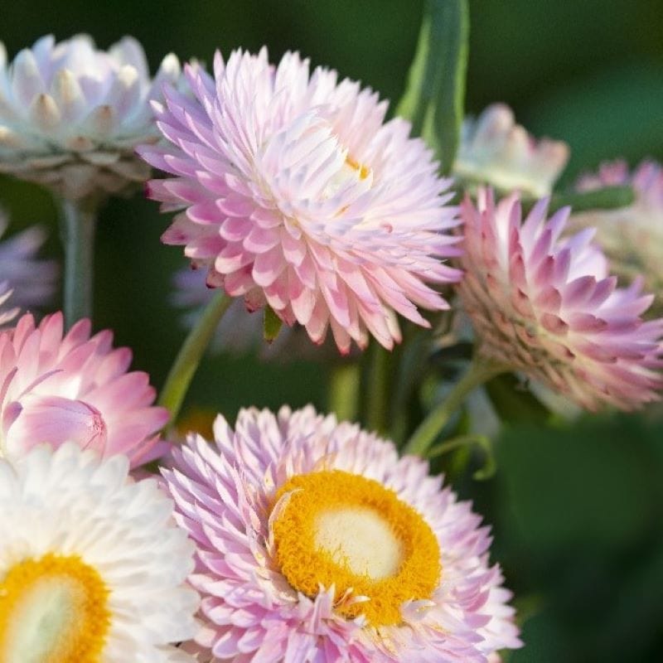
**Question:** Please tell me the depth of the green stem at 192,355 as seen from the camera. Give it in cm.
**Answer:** 20.5

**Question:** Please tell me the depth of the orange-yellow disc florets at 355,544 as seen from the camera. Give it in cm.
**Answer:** 19.2

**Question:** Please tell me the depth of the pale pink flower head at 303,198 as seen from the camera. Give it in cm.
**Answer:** 19.1

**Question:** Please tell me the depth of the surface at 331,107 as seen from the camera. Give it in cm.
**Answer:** 20.4

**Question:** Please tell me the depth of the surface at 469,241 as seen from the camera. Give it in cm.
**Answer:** 21.5

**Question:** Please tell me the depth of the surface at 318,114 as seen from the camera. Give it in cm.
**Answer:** 20.2

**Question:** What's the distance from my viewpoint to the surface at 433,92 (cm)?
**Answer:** 23.9

